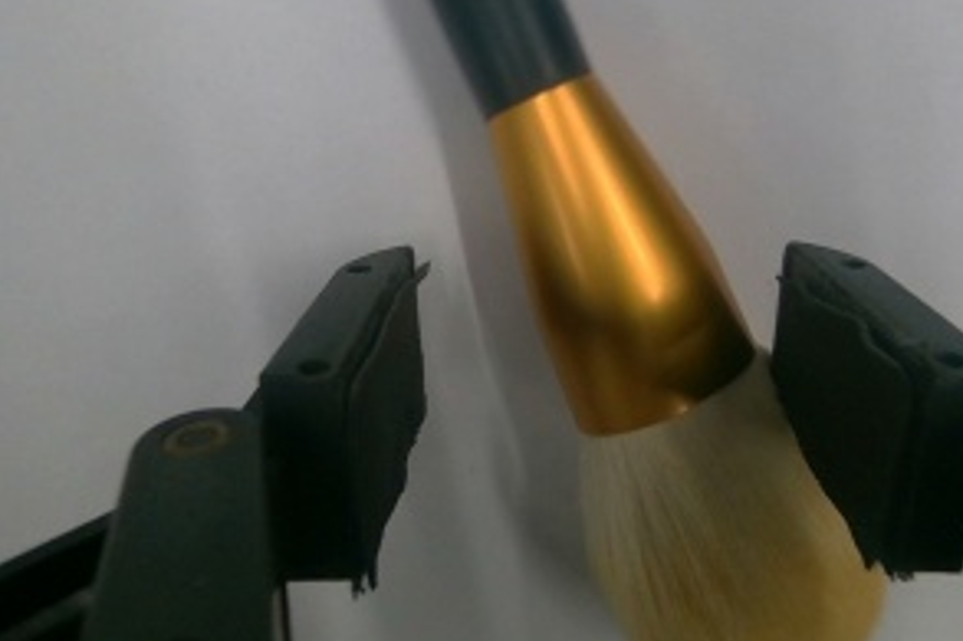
### Figure out the length of the gold ferrule. Reply in plain English.
It comes to about 1.6 in.

### the gold ferrule how wide
Reply in plain English.
Close to 0.8 in.

### What's the camera depth reading for the gold ferrule? Reply in plain English.
3.3 in or so.

